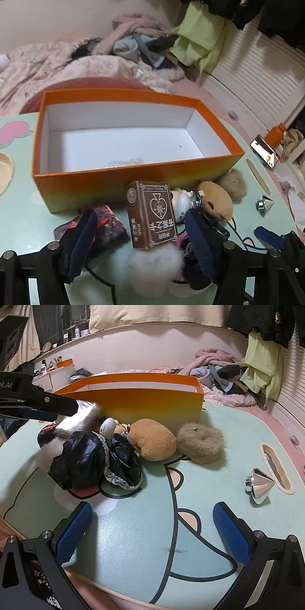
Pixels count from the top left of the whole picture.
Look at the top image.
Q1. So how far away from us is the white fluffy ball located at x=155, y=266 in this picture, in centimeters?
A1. Roughly 11 cm.

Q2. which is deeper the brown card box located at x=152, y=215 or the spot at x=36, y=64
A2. The spot at x=36, y=64.

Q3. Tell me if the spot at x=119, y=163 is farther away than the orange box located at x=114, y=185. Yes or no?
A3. Yes.

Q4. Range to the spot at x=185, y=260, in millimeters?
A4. Roughly 130 mm.

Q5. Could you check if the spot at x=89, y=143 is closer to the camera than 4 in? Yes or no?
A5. No.

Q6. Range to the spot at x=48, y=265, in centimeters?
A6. Roughly 5 cm.

